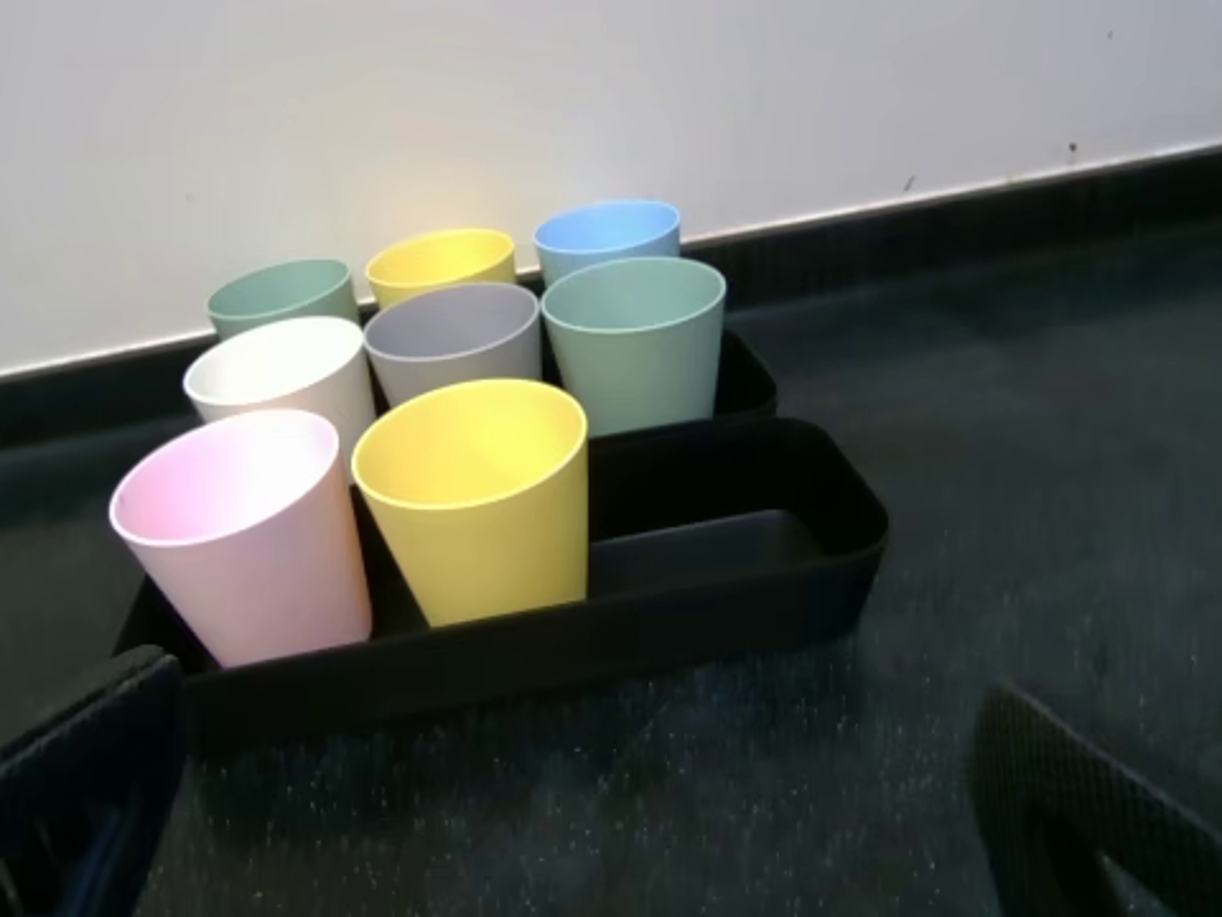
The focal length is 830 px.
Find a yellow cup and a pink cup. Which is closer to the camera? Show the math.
Yellow cup: pixel (469, 457), depth ≈ 29.3 cm
Pink cup: pixel (266, 576), depth ≈ 25.3 cm
Depths: 25.3 < 29.3
Answer: pink cup
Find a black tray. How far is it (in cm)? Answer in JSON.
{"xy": [737, 508], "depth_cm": 33.2}
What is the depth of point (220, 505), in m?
0.289
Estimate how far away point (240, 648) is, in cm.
27.0
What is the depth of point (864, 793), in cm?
23.6
